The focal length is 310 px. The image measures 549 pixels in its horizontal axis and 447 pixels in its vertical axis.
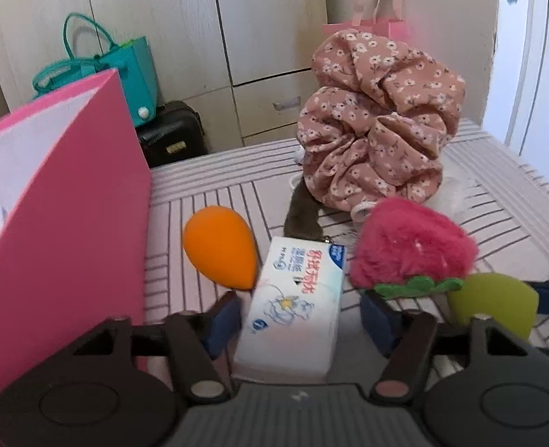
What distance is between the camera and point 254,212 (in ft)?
0.752

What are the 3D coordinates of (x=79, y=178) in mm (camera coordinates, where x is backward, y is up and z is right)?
(-124, 21, -91)

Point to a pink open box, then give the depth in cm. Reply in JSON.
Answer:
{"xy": [63, 200], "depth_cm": 10.6}

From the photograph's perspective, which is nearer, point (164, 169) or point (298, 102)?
point (164, 169)

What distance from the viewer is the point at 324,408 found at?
52 millimetres

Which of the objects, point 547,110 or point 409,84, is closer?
point 409,84

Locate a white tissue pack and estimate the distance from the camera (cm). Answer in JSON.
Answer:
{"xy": [295, 306], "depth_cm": 14.4}

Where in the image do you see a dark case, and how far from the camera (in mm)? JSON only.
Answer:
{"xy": [172, 133], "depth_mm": 722}

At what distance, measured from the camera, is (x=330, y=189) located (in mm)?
186

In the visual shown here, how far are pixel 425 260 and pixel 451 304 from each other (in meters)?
0.030

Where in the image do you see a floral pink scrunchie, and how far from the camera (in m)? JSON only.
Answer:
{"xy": [379, 124], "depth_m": 0.150}

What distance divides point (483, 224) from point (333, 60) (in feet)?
0.508

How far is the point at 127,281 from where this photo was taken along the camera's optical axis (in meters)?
0.159

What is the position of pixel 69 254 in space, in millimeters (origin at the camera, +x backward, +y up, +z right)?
(-103, -12, -80)

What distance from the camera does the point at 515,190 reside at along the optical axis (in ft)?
0.708

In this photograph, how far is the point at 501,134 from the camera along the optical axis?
47.9cm

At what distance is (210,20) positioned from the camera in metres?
0.756

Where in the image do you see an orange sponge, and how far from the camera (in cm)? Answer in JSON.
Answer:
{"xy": [221, 253], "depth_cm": 16.5}

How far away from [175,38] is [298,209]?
2.651 feet

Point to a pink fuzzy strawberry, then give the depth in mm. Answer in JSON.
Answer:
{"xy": [413, 247], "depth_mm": 132}

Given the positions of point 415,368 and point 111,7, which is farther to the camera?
point 111,7

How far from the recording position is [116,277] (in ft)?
0.478

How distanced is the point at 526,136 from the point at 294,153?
562 millimetres
